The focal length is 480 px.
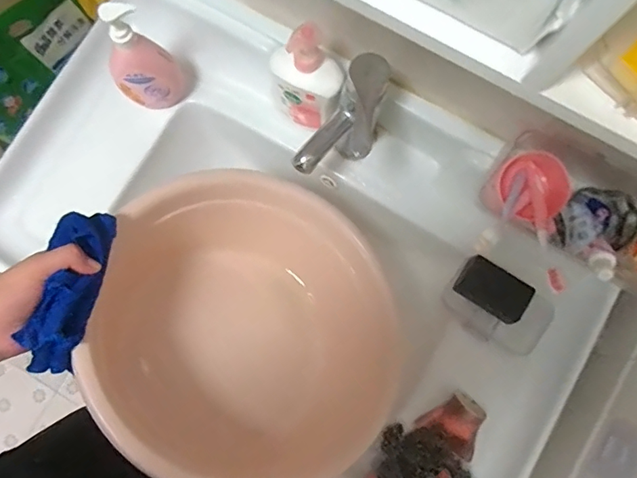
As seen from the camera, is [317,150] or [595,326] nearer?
[317,150]

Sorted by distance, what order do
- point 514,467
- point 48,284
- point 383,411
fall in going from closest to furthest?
point 48,284
point 383,411
point 514,467

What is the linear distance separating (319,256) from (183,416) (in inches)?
10.57

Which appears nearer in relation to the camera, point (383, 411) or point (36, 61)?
point (383, 411)

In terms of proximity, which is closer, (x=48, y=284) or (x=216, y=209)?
(x=48, y=284)

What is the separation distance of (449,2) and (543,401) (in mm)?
497

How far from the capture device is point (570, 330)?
24.37 inches

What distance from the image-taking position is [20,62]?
721mm

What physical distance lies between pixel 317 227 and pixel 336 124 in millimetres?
145

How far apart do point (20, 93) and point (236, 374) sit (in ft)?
1.87

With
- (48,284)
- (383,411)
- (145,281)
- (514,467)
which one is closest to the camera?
(48,284)

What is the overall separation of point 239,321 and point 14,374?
3.452 feet

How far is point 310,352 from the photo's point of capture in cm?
61.0

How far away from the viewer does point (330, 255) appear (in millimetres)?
640

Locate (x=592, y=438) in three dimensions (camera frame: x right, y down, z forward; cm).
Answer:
(32.1, 23.4, 57.5)

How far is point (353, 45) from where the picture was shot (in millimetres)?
618

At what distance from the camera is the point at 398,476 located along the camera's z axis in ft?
1.95

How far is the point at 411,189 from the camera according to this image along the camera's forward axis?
2.343 feet

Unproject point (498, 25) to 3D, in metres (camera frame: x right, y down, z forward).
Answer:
(0.116, -0.138, 0.316)

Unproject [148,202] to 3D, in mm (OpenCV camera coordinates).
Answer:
(-190, -41, 525)

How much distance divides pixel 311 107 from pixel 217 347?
343 millimetres

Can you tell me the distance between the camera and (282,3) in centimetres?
63.4

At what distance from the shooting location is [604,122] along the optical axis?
0.33m
